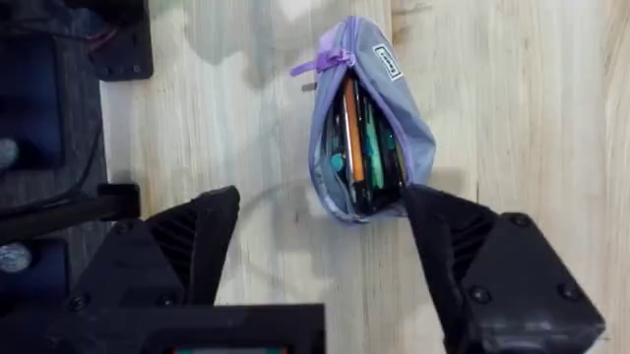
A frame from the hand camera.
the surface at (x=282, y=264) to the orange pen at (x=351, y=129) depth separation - 6.0 centimetres
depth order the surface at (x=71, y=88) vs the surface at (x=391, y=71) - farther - the surface at (x=71, y=88)
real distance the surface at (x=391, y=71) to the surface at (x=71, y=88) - 136.4 centimetres
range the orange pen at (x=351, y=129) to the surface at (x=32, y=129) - 145.0 centimetres
